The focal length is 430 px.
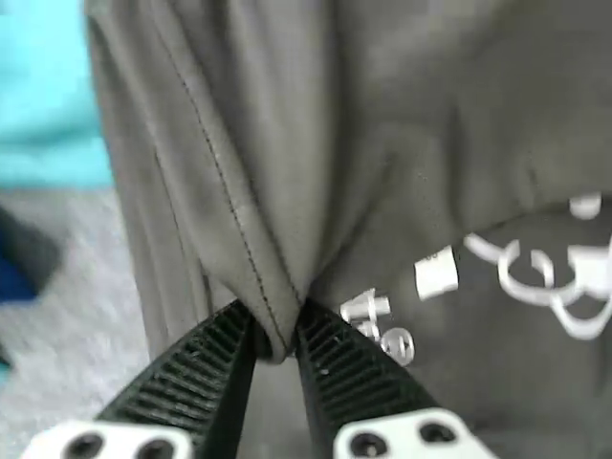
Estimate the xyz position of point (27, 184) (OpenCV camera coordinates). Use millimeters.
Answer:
(-92, -14, 150)

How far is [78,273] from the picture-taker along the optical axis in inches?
6.43

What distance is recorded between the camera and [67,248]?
0.527 feet

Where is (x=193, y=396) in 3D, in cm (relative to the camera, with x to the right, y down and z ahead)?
(-2.0, 3.3, 8.5)

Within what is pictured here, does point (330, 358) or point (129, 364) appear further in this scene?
point (129, 364)

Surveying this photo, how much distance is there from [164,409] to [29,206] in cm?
11.1

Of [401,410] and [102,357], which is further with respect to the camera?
[102,357]

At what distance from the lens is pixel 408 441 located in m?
0.07

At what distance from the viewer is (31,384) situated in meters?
0.18

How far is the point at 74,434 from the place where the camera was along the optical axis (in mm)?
72

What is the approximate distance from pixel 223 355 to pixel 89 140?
8.9cm

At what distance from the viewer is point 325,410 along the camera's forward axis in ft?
0.27

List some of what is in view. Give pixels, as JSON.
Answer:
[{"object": "grey shirt", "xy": [287, 144]}]

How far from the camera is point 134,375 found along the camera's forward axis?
17.6cm

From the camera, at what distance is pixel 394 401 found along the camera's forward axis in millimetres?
83

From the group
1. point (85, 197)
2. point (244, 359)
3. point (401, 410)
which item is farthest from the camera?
point (85, 197)

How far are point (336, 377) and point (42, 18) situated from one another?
132 millimetres

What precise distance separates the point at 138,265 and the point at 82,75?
64 millimetres
